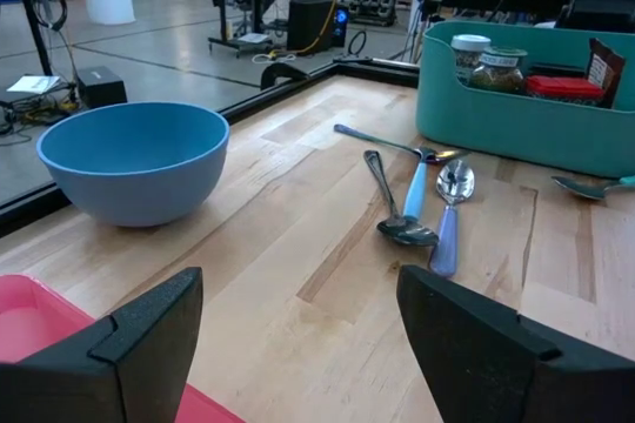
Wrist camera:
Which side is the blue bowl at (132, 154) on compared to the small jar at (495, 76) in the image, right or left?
left
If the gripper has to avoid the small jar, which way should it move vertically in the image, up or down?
down
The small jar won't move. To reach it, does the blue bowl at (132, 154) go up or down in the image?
up
